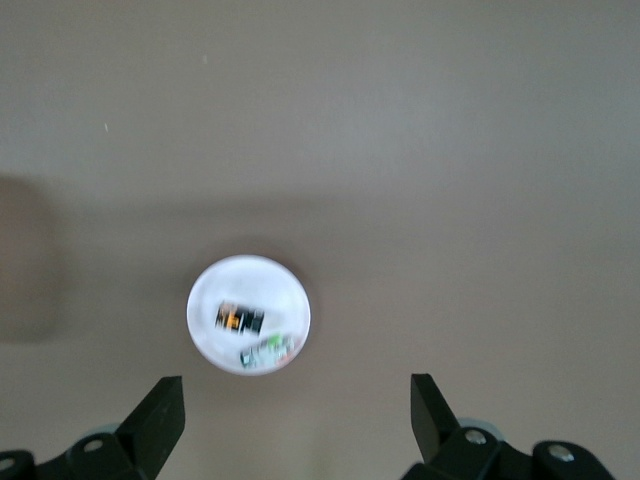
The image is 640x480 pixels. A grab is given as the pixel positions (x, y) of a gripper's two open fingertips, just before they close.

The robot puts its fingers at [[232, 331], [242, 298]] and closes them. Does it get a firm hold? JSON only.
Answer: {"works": true}

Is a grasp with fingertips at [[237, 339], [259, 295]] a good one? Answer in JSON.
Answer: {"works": true}

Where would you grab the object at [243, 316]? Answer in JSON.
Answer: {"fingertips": [[213, 308], [269, 322]]}

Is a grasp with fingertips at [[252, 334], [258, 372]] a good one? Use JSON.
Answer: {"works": true}

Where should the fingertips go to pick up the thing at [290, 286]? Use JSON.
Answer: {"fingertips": [[245, 334], [248, 377]]}

